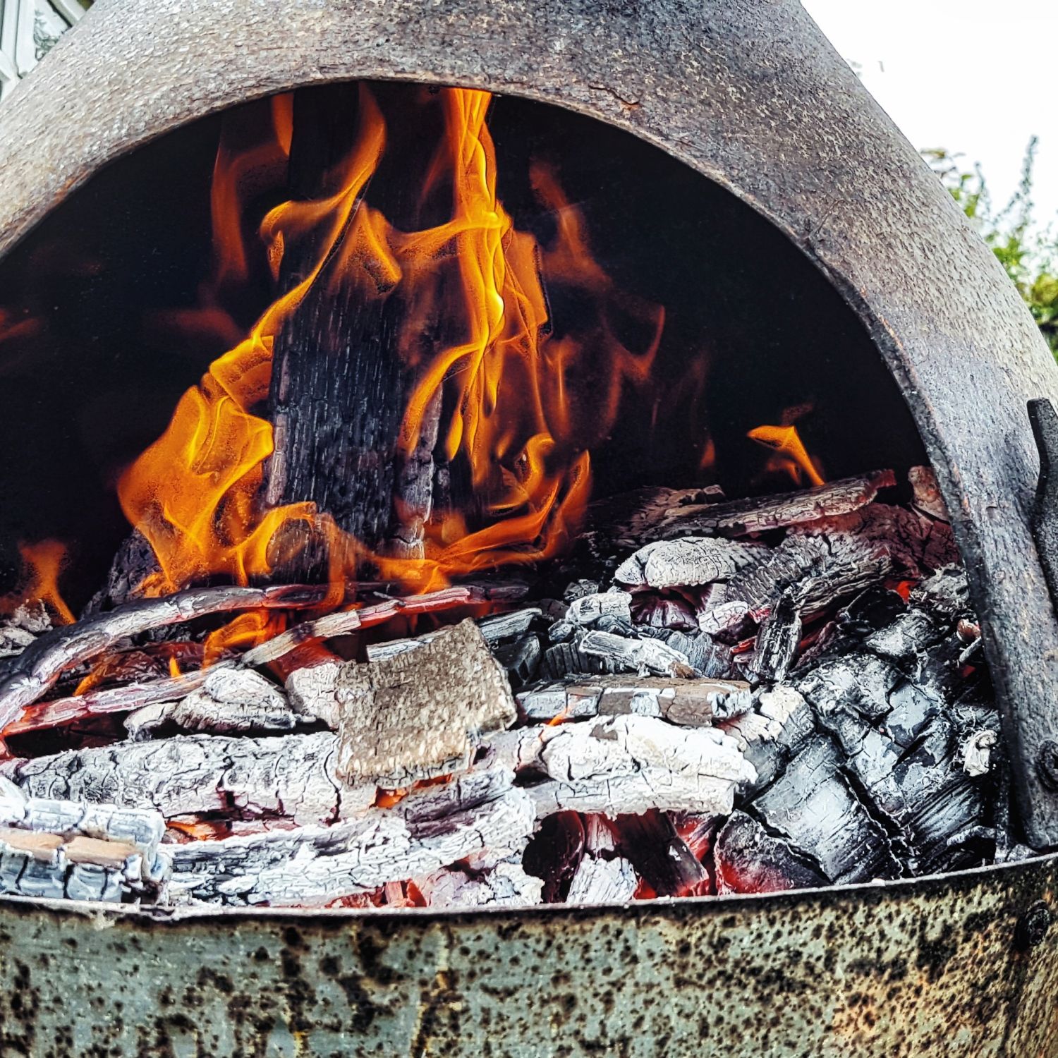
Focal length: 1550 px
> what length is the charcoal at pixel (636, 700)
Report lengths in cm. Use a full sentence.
The physical length of the charcoal at pixel (636, 700) comes to roughly 9.7 centimeters.
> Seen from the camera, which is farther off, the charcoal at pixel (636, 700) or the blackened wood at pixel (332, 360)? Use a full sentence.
Between the charcoal at pixel (636, 700) and the blackened wood at pixel (332, 360), the object deeper in the scene is the blackened wood.
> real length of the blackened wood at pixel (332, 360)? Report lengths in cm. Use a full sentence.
The real-world length of the blackened wood at pixel (332, 360) comes to approximately 24.0 centimeters.
